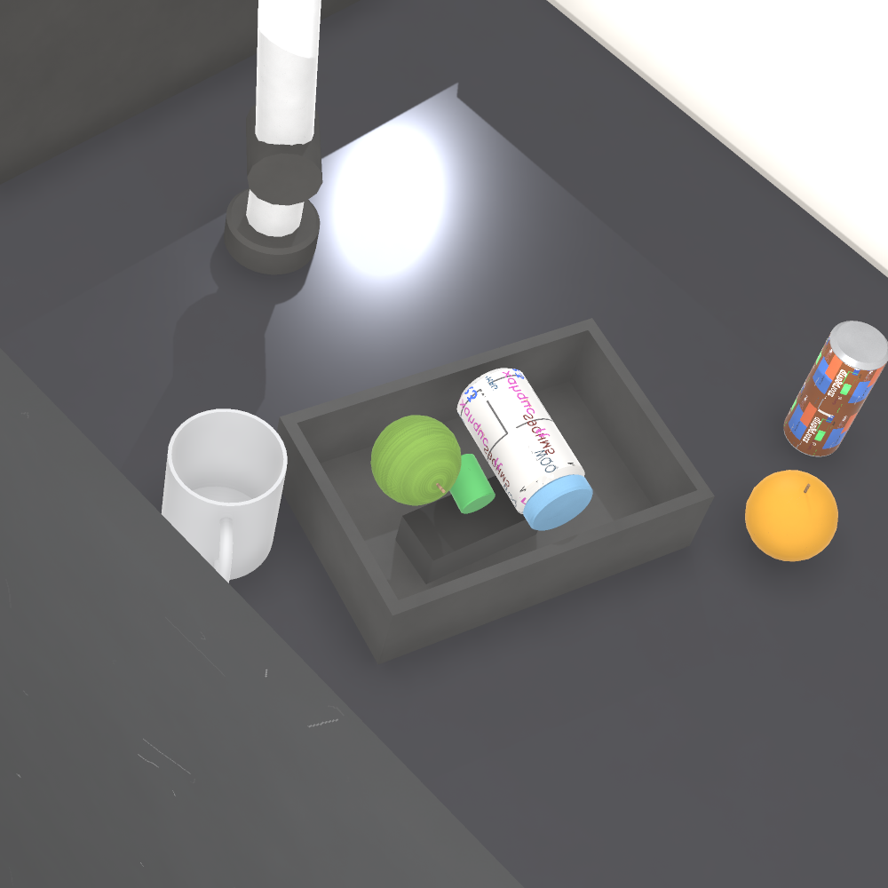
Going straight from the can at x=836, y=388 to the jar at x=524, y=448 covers 1.0ft.
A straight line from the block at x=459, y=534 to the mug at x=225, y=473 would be 0.6ft long.
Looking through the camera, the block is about 5.1ft away.
